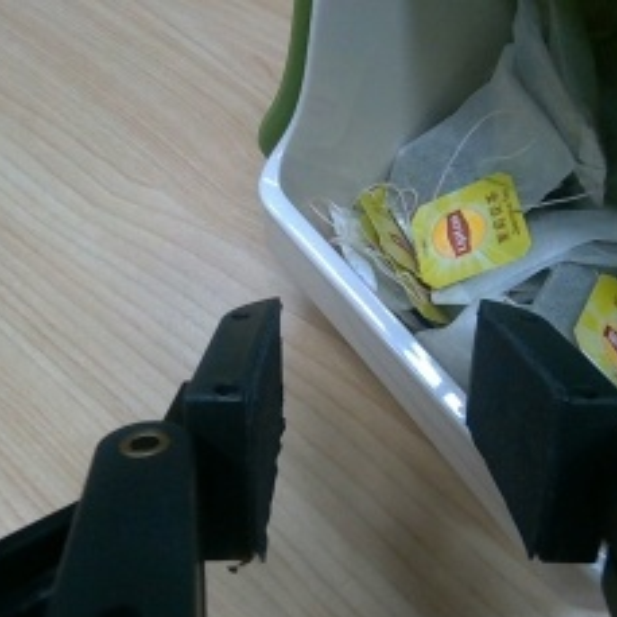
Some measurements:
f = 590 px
Q1. Measure the width of the yellow tag near (470, 224) from the image.
A1. ~3.0 centimeters

Q2. How far apart are the tea bag near (497, 138) and the yellow tag near (470, 224) in real space, point to point?
A2. ~2.7 centimeters

